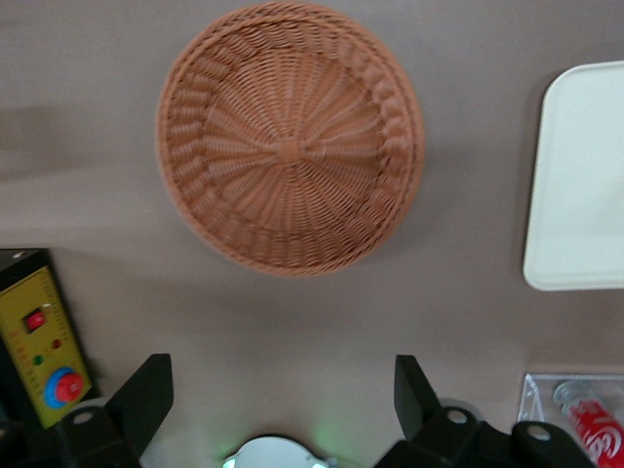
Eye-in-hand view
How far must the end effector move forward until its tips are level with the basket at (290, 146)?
12.1 inches.
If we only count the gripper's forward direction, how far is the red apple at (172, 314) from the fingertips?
Not found.
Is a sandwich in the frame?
No.
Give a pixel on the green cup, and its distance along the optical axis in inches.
No green cup in this image.
